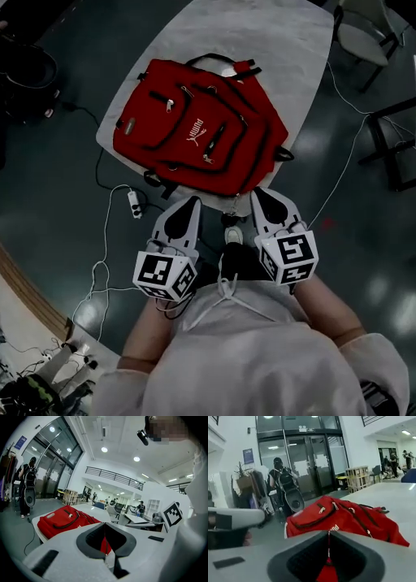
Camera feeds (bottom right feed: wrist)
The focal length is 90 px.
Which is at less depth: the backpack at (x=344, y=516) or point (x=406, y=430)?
That would be the backpack at (x=344, y=516).
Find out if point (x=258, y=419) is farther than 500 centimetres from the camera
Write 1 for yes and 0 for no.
0
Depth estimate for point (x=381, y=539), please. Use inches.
About 10 inches.
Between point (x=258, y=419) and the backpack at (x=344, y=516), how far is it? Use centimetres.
The distance is about 383 centimetres.
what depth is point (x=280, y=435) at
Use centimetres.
Close to 271 centimetres.
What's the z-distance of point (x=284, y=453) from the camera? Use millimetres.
Estimated at 2928 millimetres.
